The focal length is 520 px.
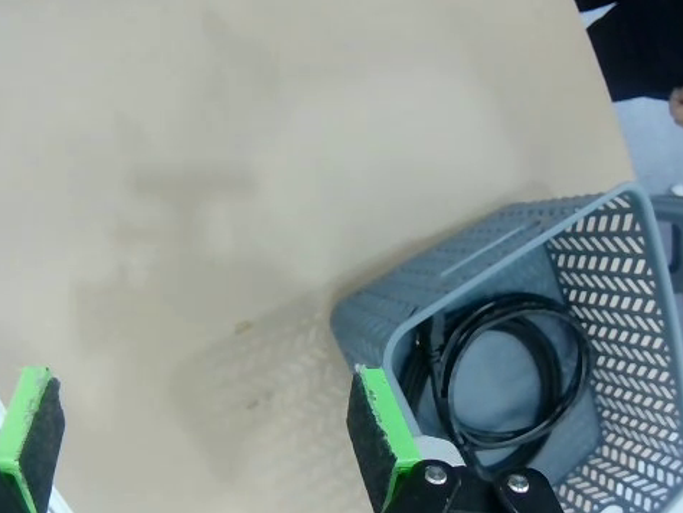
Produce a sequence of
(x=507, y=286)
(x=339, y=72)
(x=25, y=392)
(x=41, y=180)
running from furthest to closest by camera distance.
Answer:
(x=507, y=286) > (x=339, y=72) > (x=41, y=180) > (x=25, y=392)

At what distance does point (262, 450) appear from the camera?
1.202 ft

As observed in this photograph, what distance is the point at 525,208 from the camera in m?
0.376

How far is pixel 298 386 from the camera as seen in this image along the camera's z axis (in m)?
0.372

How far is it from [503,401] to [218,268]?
0.275 metres

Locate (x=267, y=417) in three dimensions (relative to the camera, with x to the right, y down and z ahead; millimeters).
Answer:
(-54, 117, 366)

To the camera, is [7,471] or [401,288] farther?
[401,288]

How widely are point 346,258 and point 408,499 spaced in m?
0.293

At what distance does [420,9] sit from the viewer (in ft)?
1.245

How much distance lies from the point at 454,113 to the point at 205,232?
0.691 ft

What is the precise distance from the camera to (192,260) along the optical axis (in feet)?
1.129

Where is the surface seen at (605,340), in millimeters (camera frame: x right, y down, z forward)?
(237, 78, 424)

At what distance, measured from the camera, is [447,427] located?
1.313 ft

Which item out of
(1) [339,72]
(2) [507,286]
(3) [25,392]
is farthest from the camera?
(2) [507,286]

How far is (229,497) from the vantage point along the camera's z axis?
14.20 inches

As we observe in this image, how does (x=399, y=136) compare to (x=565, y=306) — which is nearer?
(x=399, y=136)

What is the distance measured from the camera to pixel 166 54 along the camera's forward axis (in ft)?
1.076

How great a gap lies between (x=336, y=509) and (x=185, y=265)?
22.6 cm

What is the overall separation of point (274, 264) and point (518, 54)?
0.888 feet

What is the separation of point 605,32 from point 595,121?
38.2 centimetres

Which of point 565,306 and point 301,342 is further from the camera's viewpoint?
point 565,306

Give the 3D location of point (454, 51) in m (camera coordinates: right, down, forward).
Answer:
(0.090, -0.165, 0.390)

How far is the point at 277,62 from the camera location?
351 mm
